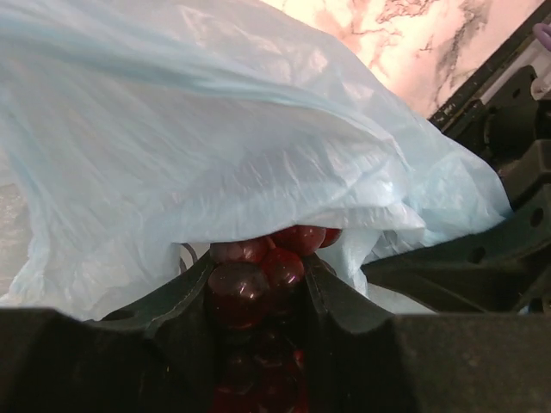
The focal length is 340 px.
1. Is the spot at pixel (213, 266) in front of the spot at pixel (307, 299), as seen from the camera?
No.
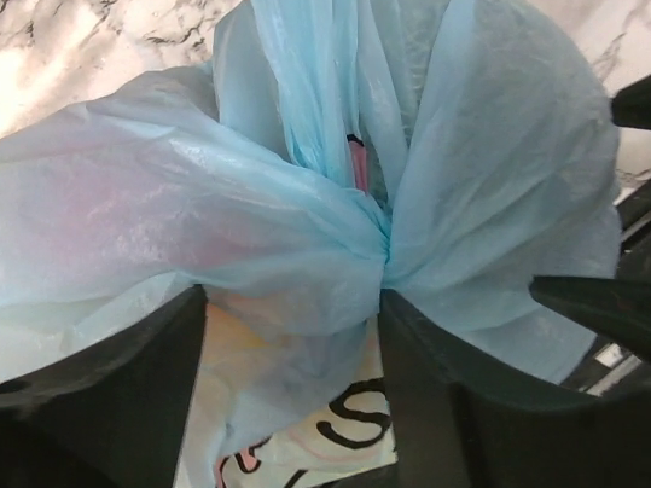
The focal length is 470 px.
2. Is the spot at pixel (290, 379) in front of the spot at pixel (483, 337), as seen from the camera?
Yes.
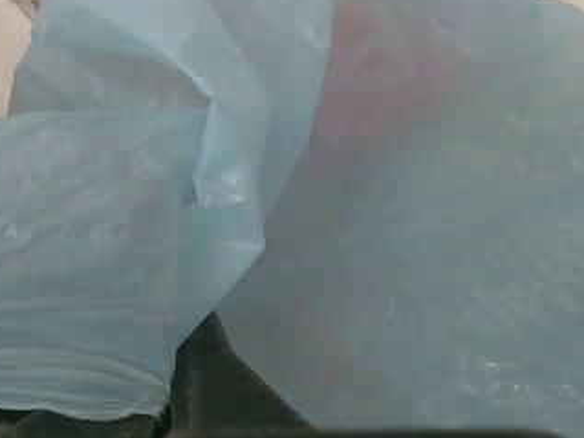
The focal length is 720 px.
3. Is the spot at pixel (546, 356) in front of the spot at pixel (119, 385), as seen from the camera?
No.
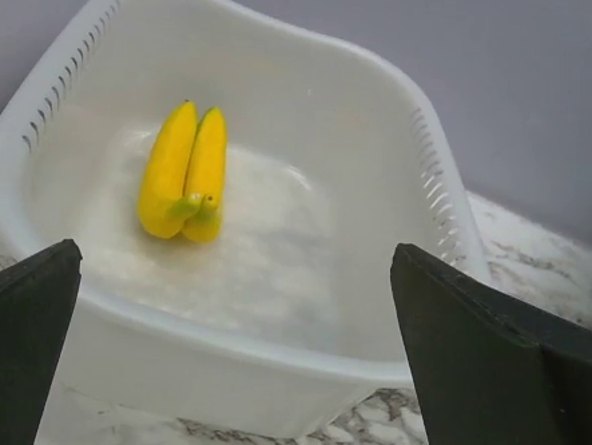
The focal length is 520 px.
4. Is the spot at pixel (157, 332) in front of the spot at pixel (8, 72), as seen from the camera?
Yes.
